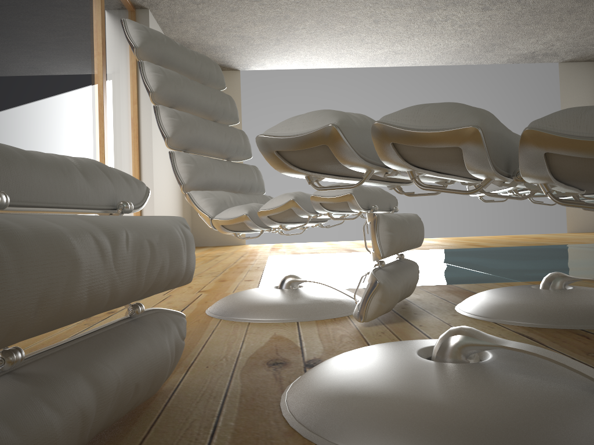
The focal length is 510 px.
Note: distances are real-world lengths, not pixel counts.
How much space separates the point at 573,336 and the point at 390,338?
412 mm

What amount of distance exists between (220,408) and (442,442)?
35 cm

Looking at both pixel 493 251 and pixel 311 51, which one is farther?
pixel 311 51

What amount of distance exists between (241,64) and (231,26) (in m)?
1.33

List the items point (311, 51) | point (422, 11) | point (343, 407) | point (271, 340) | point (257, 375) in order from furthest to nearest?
point (311, 51), point (422, 11), point (271, 340), point (257, 375), point (343, 407)

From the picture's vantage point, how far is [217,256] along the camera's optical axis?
471cm

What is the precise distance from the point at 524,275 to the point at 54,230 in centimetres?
230

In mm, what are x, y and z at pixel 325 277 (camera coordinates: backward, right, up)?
(-2579, 144, -355)

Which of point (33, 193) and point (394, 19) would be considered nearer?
point (33, 193)

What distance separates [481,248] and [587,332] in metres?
3.46

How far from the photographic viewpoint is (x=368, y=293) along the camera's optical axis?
1341 mm

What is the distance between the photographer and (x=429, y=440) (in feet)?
1.94

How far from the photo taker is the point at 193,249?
86cm

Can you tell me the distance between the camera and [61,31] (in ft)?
10.9

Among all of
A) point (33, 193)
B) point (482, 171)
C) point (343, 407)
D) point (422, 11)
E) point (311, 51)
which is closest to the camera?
point (482, 171)

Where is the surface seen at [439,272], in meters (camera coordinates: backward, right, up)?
(-2.66, 0.74, -0.34)

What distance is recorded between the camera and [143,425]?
74 centimetres

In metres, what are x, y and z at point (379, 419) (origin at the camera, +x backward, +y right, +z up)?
(-0.64, 0.10, -0.26)

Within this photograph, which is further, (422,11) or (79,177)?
(422,11)

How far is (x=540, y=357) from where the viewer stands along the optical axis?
723 millimetres

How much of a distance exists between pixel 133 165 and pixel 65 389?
180 inches

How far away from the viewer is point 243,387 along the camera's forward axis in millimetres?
889

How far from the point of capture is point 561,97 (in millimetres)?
7358
